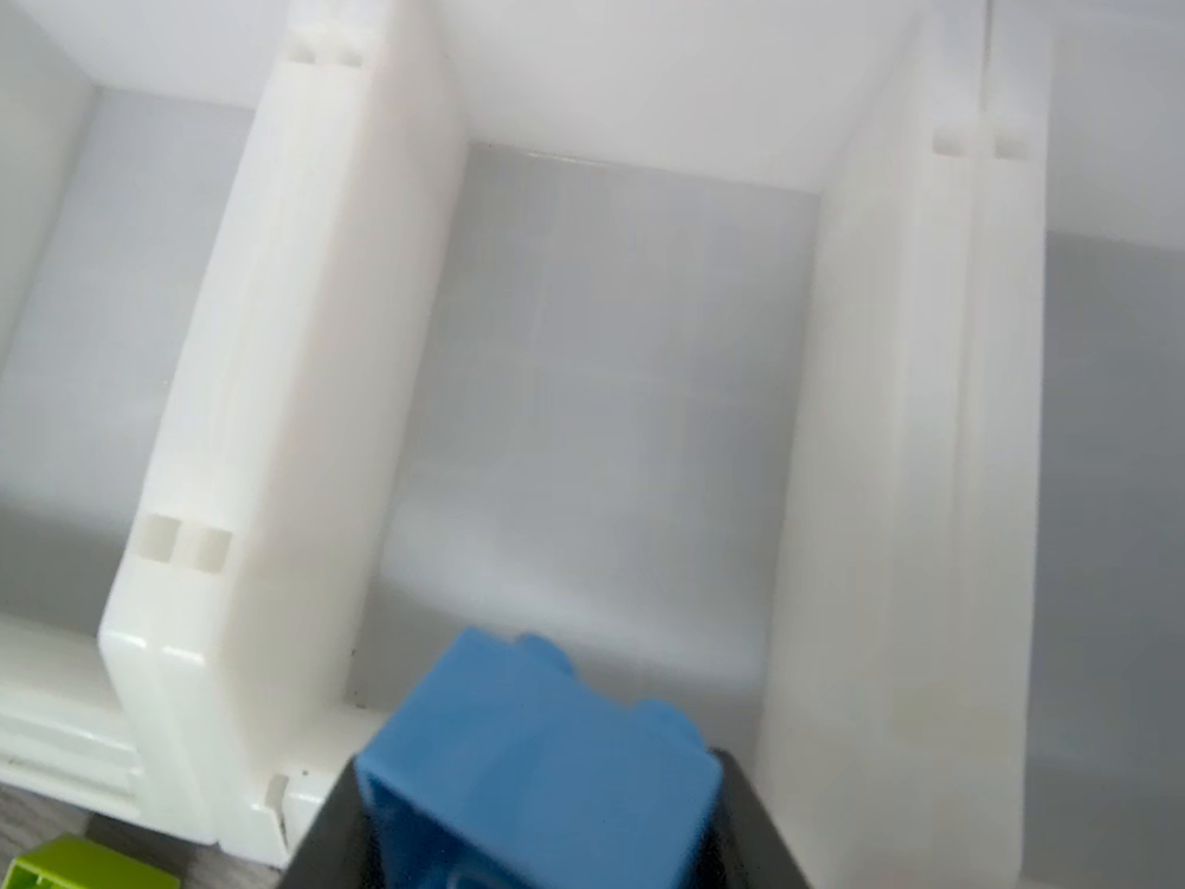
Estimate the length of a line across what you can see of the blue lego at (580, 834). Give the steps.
True size ≈ 3.2 cm
Opposite edges: (377, 834), (702, 834)
Size in pixels = 702 - 377 = 325 px
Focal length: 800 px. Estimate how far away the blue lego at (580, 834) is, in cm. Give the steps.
Distance from the camera = focal length * true size / size in pixels = 800 * 3.2 / 325 = 7.9 cm
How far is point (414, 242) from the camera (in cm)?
18.8
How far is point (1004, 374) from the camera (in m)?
0.125
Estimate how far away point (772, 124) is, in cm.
18.9
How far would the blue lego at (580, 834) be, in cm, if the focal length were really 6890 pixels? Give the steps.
Distance from the camera = focal length * true size / size in pixels = 6890 * 3.2 / 325 = 67.8 cm
